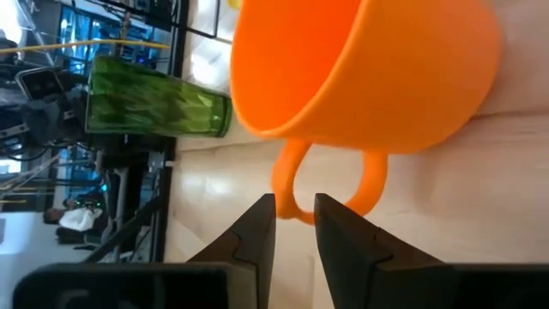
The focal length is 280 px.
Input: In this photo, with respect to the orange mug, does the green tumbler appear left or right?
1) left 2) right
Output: 1
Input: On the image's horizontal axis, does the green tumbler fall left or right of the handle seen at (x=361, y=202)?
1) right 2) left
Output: 2
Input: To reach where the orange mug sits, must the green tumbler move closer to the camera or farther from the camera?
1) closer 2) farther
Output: 1
